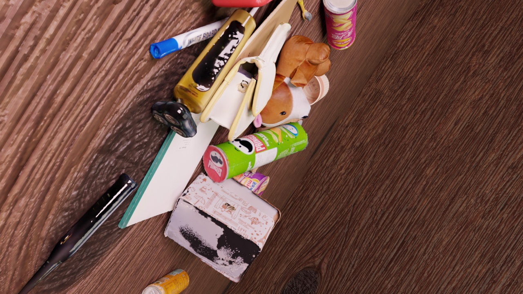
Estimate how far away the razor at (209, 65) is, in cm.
44.7
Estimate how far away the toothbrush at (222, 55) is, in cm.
50.5
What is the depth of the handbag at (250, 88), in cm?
55.8
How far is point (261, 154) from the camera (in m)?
0.719
